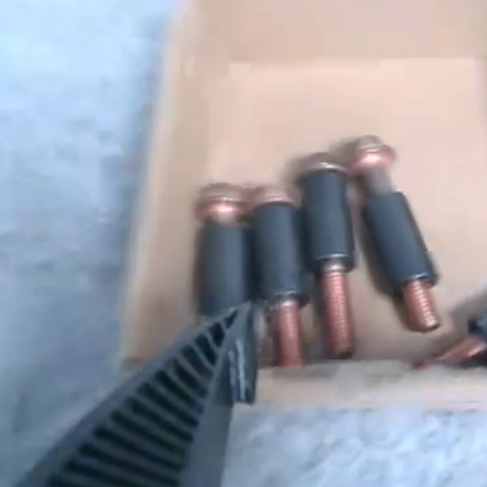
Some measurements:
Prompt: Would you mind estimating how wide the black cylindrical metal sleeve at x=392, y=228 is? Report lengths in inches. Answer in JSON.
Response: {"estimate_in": 0.7}

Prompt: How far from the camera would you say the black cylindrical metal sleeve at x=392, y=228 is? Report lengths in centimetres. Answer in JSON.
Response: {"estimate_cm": 21.5}

